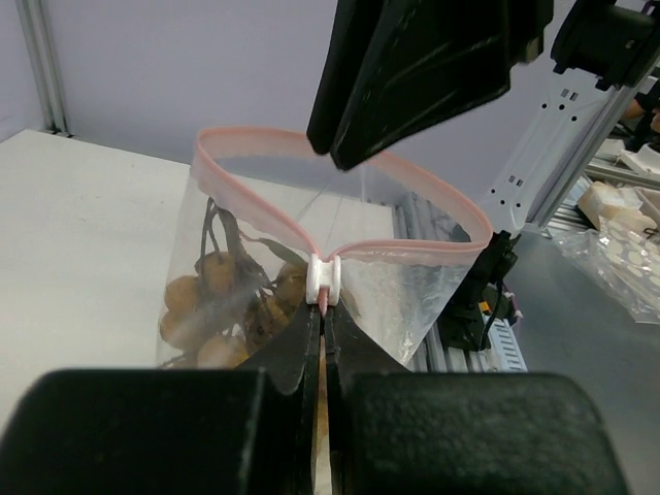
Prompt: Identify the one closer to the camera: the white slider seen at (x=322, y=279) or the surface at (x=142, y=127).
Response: the white slider seen at (x=322, y=279)

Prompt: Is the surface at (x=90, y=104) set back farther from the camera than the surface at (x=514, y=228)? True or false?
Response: true

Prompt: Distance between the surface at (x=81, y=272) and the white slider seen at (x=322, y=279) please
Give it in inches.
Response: 19.6 inches

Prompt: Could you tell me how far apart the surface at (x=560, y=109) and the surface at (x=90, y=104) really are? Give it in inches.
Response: 32.3 inches

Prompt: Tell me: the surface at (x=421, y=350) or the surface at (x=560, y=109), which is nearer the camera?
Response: the surface at (x=560, y=109)

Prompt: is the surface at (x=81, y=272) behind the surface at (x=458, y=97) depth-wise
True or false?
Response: true

